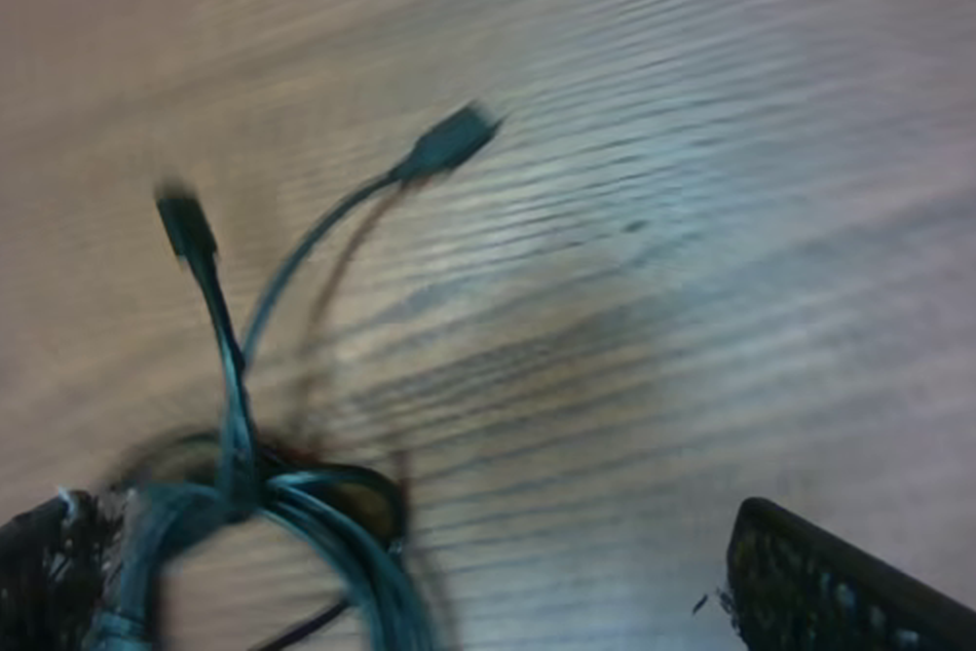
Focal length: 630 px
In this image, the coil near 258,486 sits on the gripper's left.
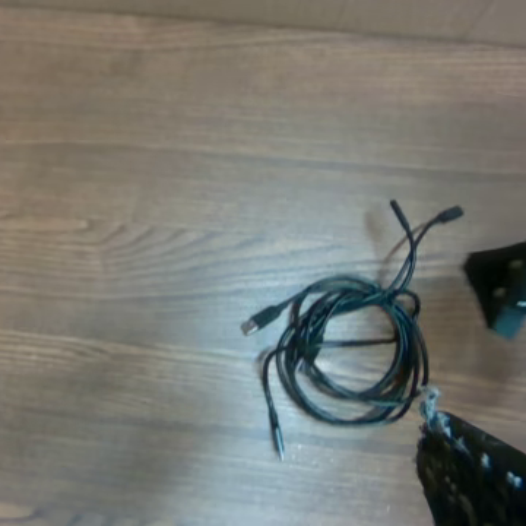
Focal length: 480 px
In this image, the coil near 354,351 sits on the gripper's right.
